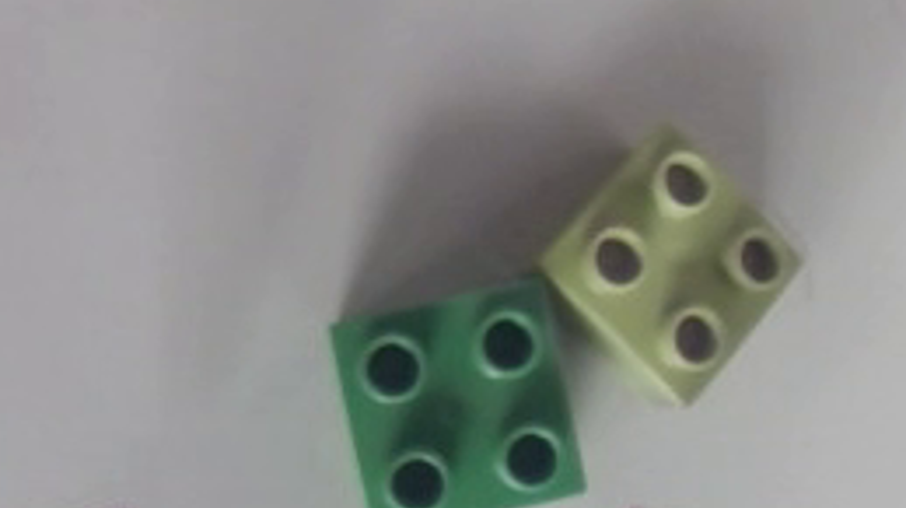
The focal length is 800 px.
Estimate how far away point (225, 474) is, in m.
0.129
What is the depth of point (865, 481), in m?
0.130
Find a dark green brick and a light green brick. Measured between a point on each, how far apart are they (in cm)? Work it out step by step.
Dark green brick: pixel (456, 390), depth ≈ 11.0 cm
Light green brick: pixel (673, 264), depth ≈ 11.1 cm
Offset across the image ≈ 3.7 cm
Depth offset = 11.1 − 11.0 = 0.1 cm
Total distance = √(offset across the image² + depth offset²) = √(3.7² + 0.1²) = 3.7 cm
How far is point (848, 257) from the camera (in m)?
0.131
